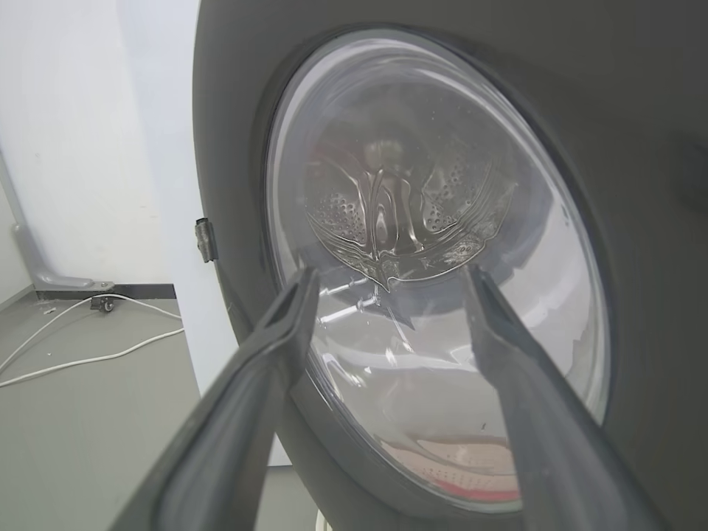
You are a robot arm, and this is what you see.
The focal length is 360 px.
point (32, 221) z-depth (cm): 106.9
point (40, 133) z-depth (cm): 95.8
point (187, 212) z-depth (cm): 42.6
point (56, 399) z-depth (cm): 83.1
point (23, 335) z-depth (cm): 102.7
point (121, 402) z-depth (cm): 81.9
